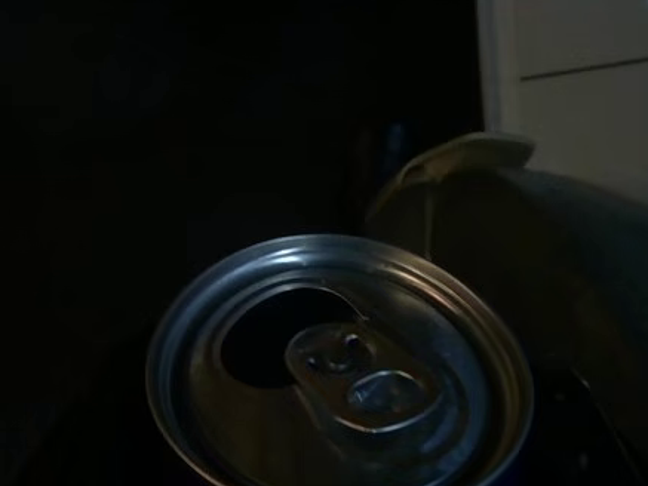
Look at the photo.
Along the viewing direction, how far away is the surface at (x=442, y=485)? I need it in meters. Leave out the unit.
0.067
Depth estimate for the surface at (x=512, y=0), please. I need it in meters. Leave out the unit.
0.526
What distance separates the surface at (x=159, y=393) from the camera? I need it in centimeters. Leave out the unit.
7.3
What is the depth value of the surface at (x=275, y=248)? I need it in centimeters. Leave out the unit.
9.4
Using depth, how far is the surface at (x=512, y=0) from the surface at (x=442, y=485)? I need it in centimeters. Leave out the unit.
53.3
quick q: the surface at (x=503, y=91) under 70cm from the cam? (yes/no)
Yes.
